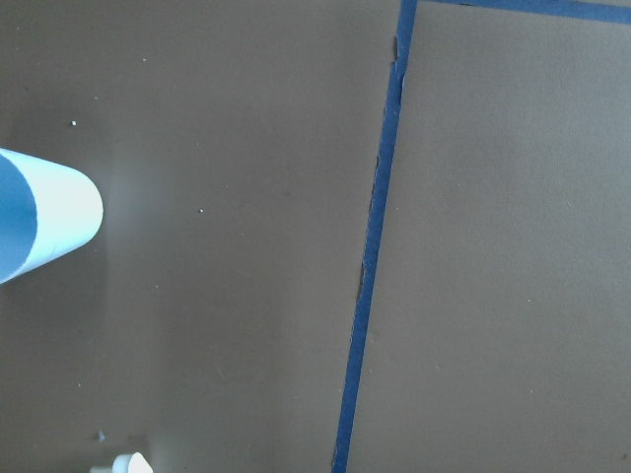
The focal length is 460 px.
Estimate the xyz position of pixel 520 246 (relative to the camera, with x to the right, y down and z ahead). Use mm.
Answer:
(135, 8, 302)

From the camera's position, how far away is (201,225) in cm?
31.5

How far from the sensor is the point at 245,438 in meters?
0.329

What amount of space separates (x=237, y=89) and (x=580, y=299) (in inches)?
10.54

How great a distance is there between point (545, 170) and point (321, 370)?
201mm

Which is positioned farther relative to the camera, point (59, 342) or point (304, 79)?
point (59, 342)

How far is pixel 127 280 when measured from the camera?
12.70 inches

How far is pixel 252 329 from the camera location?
320 millimetres

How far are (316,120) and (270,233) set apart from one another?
3.21 inches

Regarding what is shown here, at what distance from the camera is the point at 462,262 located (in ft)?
1.003

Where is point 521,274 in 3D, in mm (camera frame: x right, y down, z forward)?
(136, 26, 304)

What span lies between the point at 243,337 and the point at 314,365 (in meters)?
0.054

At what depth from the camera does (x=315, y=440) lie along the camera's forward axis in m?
0.326

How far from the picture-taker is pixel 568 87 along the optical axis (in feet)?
0.949

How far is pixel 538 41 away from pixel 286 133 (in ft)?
0.558

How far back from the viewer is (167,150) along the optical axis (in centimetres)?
31.1

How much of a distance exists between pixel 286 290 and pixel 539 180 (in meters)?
0.183

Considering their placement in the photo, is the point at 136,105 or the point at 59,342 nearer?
the point at 136,105

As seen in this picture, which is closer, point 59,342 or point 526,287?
point 526,287

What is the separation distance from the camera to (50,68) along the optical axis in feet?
1.016

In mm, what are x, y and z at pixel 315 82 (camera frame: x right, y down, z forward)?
(0, -100, 299)
